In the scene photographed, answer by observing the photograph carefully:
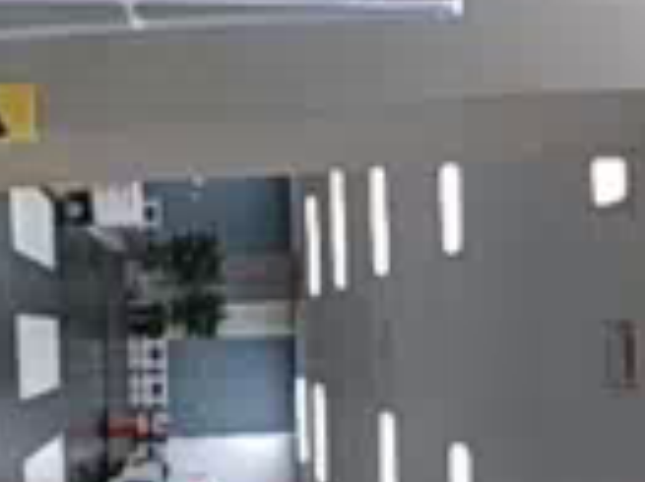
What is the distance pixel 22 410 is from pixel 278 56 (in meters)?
4.931

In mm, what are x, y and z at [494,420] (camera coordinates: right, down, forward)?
(895, 967, 5792)

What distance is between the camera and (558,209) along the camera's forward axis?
4.816 meters

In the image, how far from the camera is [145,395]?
9.969 meters

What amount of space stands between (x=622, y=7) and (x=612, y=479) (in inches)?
100.91

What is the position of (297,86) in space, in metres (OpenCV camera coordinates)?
(-0.055, -0.290, 2.083)

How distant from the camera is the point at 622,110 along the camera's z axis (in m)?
2.328

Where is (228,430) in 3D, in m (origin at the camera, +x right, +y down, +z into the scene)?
(-0.904, 1.808, 10.024)

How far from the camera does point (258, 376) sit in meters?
10.066

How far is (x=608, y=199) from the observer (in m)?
4.219

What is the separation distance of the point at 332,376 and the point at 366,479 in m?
0.947

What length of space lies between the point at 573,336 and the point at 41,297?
4197mm

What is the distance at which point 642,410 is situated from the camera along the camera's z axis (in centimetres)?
399.1

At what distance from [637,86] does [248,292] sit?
8.119 m

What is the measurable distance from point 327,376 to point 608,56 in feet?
24.329

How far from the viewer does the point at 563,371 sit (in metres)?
4.783

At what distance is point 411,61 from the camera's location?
2.108 metres

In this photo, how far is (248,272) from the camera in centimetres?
1013.6
